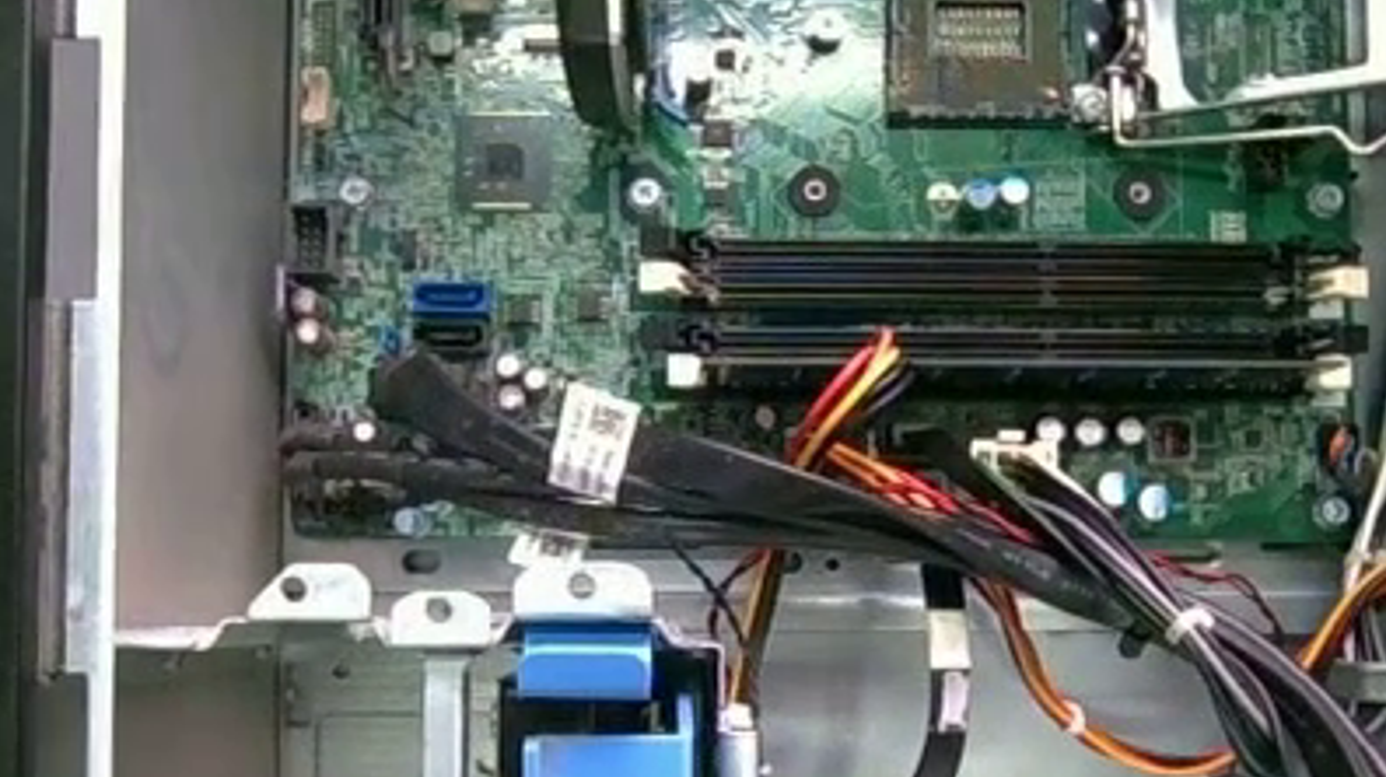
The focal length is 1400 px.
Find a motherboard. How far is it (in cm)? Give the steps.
Position in the image: (712, 22)
Endpoints: (295, 126), (1289, 126)
Size in the image = 1289 - 295 = 994 px
True size: about 22.4 cm
Depth = focal length * true size / size in the image = 1400 * 22.4 / 994 = 31.5 cm
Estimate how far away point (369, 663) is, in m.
0.326
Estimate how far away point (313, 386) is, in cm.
31.4
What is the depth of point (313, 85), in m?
0.314
